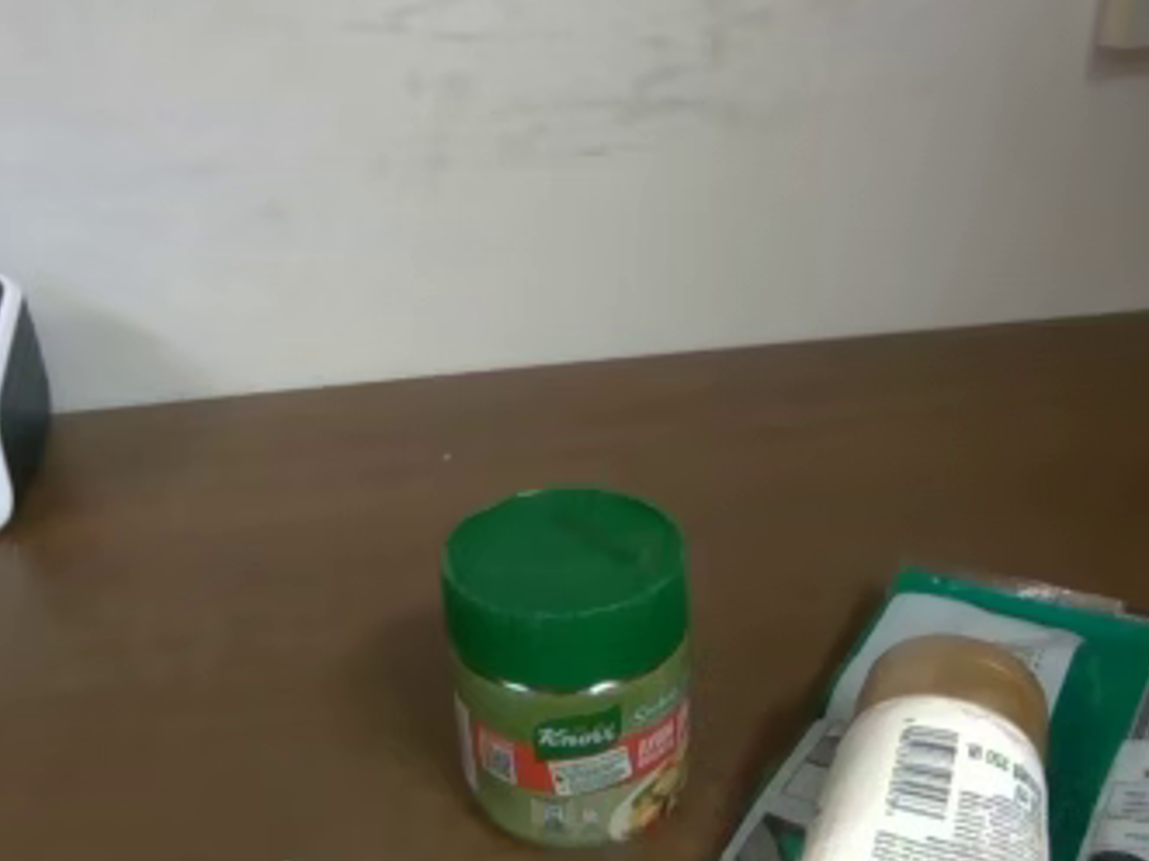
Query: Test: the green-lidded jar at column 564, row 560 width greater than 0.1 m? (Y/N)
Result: N
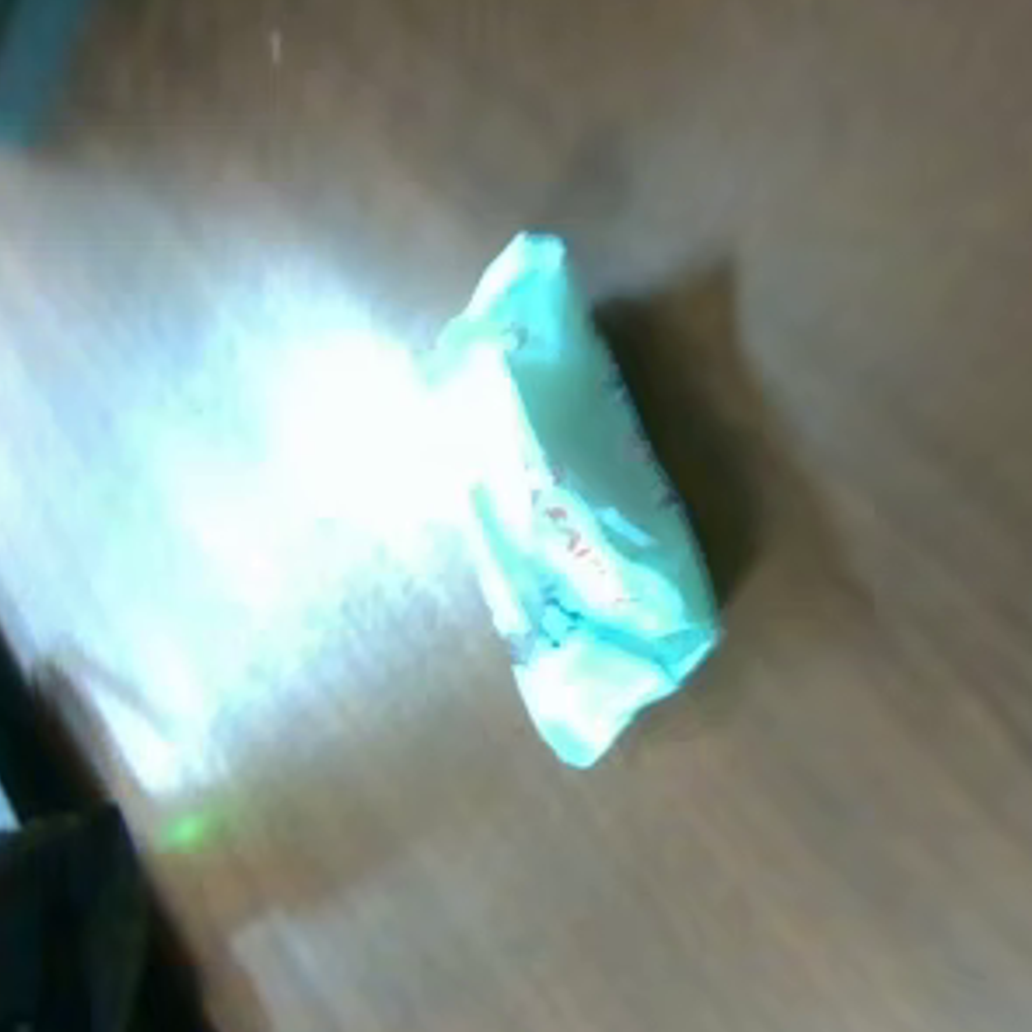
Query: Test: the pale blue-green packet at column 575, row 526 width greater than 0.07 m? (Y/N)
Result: N
